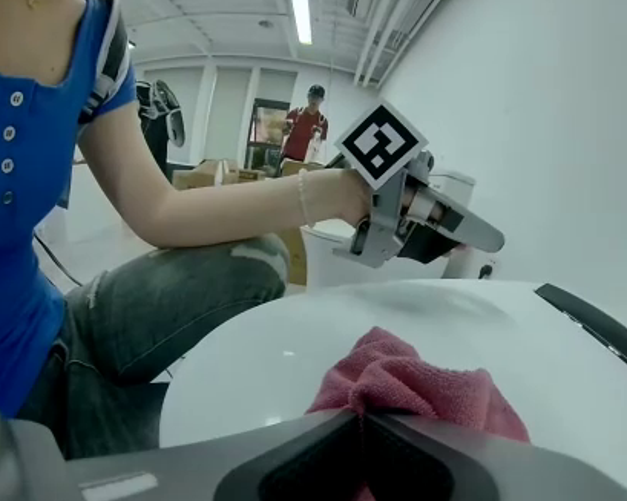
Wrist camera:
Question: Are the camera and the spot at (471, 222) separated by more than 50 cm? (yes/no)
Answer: No

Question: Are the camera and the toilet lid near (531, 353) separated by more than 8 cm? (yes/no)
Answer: Yes

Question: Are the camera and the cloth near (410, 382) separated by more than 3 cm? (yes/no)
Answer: Yes

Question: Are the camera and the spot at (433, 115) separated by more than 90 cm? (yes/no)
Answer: Yes

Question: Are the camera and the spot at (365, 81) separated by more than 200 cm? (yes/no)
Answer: Yes

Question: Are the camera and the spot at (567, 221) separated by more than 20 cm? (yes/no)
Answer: Yes

